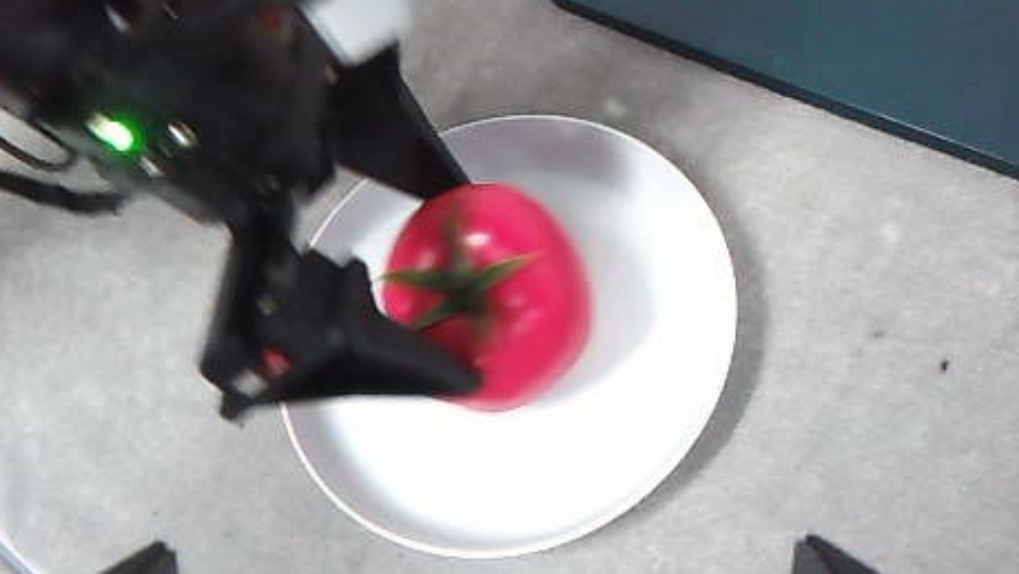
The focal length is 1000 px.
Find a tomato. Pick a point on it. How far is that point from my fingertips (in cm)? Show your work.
Where the fingertips would meet: pixel (493, 571), depth ~ 12.3 cm
Tomato: pixel (484, 273), depth ~ 34.8 cm
Ahead = object depth - fingertip depth = 34.8 - 12.3 = 22.5 cm
Right of the fingertips ~ -0.1 cm
Down from the fingertips ~ -5.0 cm
Total distance = sqrt(ahead**2 + right**2 + down**2) = sqrt(22.5**2 + (-0.1)**2 + (-5.0)**2) = 23.0 cm
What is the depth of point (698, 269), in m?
0.384
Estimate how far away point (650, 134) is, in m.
0.423
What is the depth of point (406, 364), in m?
0.318
